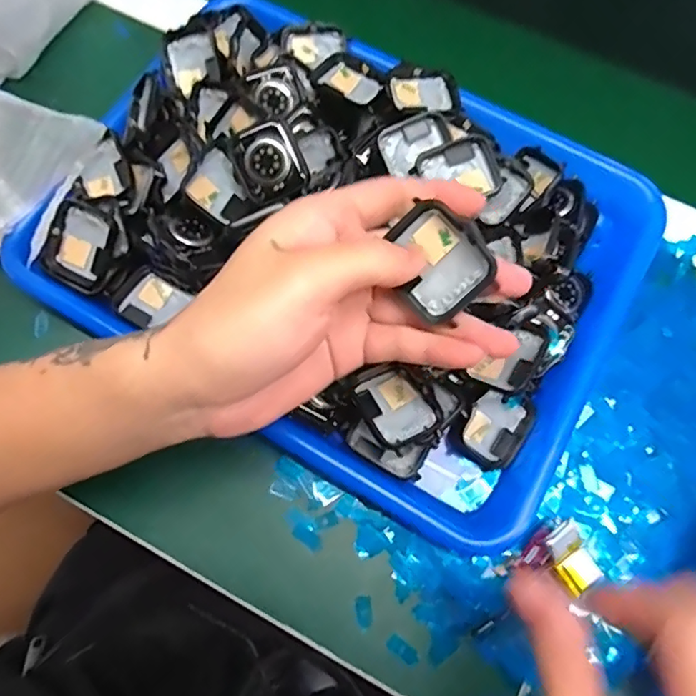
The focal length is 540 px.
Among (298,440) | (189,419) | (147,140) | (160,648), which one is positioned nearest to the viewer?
(189,419)

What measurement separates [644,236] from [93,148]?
32.9 cm

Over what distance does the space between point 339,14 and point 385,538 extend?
42.3 cm

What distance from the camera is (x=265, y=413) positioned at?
22.7cm

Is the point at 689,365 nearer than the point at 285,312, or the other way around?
the point at 285,312

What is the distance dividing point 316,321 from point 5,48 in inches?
13.03

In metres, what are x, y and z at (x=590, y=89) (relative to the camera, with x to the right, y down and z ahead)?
(0.194, -0.207, 0.435)

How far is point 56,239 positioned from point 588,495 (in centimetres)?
33.0

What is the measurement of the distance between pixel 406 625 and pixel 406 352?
0.502 feet

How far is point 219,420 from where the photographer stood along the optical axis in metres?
0.22

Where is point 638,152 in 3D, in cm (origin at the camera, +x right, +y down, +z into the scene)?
(23.2, -15.7, 43.6)

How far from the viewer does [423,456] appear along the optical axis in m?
0.30

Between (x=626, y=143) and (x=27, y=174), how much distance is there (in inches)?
17.05

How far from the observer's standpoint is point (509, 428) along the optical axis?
12.05 inches

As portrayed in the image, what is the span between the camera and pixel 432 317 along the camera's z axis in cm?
22.6

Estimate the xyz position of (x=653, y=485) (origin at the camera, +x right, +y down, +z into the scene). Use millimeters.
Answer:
(170, 76, 305)

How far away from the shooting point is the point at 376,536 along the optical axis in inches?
11.63

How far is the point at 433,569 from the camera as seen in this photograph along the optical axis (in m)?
0.29

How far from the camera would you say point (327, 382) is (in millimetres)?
245

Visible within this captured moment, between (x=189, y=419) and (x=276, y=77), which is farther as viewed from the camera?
(x=276, y=77)

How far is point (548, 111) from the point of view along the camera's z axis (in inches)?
17.93

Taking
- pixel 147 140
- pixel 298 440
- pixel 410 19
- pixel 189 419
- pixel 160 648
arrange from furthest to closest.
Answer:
pixel 410 19 → pixel 160 648 → pixel 147 140 → pixel 298 440 → pixel 189 419

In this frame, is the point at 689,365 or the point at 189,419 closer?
the point at 189,419
